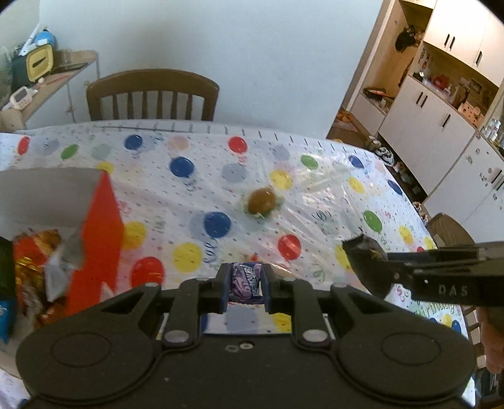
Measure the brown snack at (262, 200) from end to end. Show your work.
Physical span ≈ 4.2 cm
Edges: (249, 198), (276, 203)
Span in the image = √((276 − 249)² + (203 − 198)²) = 27 px
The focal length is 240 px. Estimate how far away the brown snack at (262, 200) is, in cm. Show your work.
Distance = focal length × physical span ÷ span in the image = 240 × 4.2 ÷ 27 = 37.3 cm
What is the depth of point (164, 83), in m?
0.635
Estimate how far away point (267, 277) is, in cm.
11.2
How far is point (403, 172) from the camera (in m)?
1.994
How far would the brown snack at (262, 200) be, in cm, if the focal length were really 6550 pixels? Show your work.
Distance = focal length × physical span ÷ span in the image = 6550 × 4.2 ÷ 27 = 1018.9 cm
